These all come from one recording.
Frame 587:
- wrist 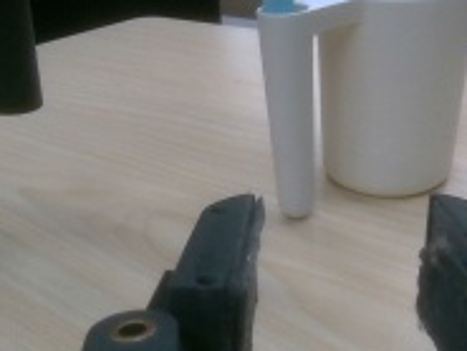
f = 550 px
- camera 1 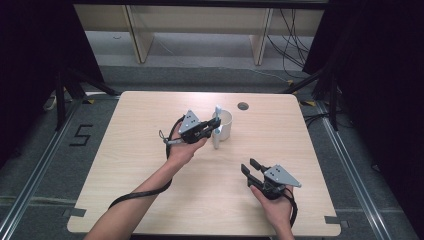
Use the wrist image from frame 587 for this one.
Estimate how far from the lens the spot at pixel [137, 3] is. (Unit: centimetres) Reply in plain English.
The spot at pixel [137, 3] sits about 112.3 cm away.

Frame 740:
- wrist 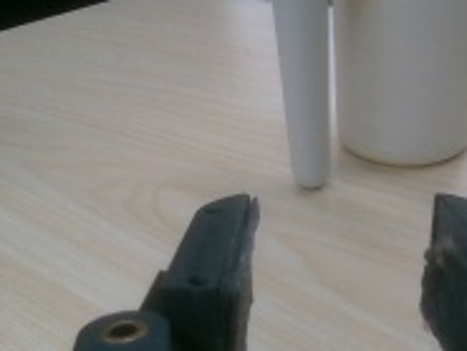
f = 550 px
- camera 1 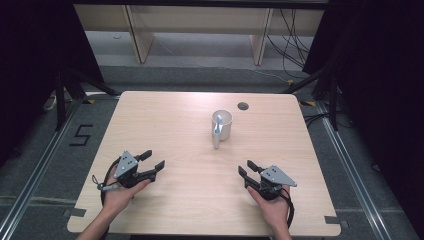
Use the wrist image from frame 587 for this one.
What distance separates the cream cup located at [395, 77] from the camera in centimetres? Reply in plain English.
That's 24.0 cm.

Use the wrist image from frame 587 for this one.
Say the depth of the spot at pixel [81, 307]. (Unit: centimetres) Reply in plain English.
Depth: 22.6 cm.

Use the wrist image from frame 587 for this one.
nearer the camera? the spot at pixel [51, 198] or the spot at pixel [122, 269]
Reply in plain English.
The spot at pixel [122, 269] is in front.

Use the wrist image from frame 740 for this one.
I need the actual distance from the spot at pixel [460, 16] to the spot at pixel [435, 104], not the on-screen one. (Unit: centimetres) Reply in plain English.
Best guess: 4.0 cm.

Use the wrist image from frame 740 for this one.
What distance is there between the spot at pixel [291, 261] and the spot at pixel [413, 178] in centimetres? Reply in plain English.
About 8.3 cm, straight-line.

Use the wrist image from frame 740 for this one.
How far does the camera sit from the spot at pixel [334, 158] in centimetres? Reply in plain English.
Somewhere near 27.9 cm.

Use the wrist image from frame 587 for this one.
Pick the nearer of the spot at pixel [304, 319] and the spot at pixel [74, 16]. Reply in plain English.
It's the spot at pixel [304, 319].

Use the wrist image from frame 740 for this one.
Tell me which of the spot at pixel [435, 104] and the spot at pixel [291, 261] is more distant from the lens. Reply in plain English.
The spot at pixel [435, 104] is further.

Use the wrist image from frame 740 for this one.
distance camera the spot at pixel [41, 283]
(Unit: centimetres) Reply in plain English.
Maybe 21.8 cm.

